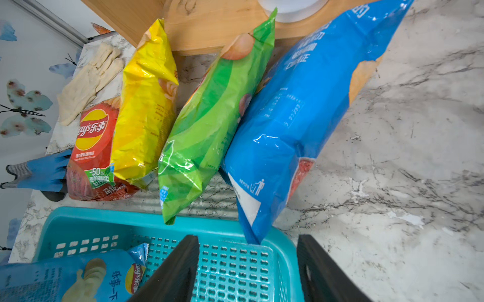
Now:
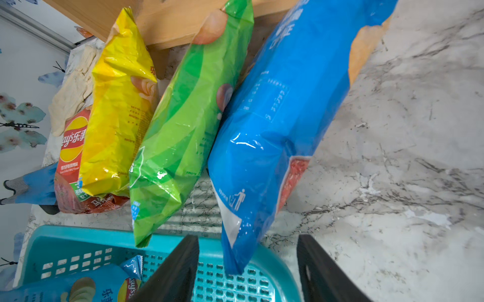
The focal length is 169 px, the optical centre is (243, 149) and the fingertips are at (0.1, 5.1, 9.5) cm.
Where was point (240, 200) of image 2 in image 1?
[259, 188]
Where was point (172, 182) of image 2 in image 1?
[196, 173]
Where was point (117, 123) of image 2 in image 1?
[145, 118]
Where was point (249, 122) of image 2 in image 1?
[270, 126]
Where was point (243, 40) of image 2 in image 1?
[264, 59]
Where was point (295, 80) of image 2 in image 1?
[308, 97]
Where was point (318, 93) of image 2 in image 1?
[325, 109]
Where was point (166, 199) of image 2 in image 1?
[190, 187]
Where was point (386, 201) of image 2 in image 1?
[373, 203]
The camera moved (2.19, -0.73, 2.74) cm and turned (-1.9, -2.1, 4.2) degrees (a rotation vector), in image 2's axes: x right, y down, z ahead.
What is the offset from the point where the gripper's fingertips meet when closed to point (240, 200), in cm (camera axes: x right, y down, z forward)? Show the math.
Match in image 1: (259, 188)
Lens distortion: small
Without the rotation = (259, 188) rotated by (1.9, 2.1, -4.2) degrees = (268, 181)
Parallax in x = 268 - 240 = 28 px
Pixels from centre = 268 - 243 = 25 px
Depth = (focal length * move right - pixels from centre * move ahead) / parallax = (169 * 2.19 - 25 * 2.74) / 28 = (370.11 - 68.5) / 28 = 301.61 / 28 = 10.8 cm
Right of the camera ≈ -0.2 cm
Down from the camera ≈ 3.0 cm
From the fingertips = (right, down, depth) - fingertips = (-0.2, 3.0, 10.8) - (0.1, 5.1, 9.5) = (-0.3, -2.1, 1.3) cm
Between the fingers? no
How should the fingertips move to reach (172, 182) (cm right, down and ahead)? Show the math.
Match in image 1: (196, 173)
Lens distortion: small
Without the rotation = (196, 173) rotated by (1.9, 2.1, -4.2) degrees = (204, 170)
Parallax in x = 204 - 172 = 32 px
Pixels from centre = 204 - 243 = -39 px
Depth = (focal length * move right - pixels from centre * move ahead) / parallax = (169 * 2.19 - (-39) * 2.74) / 32 = (370.11 - (-106.86)) / 32 = 476.97 / 32 = 14.9 cm
Right of the camera ≈ -6.2 cm
Down from the camera ≈ 2.7 cm
From the fingertips = (right, down, depth) - fingertips = (-6.2, 2.7, 14.9) - (0.1, 5.1, 9.5) = (-6.3, -2.4, 5.4) cm
Between the fingers? no
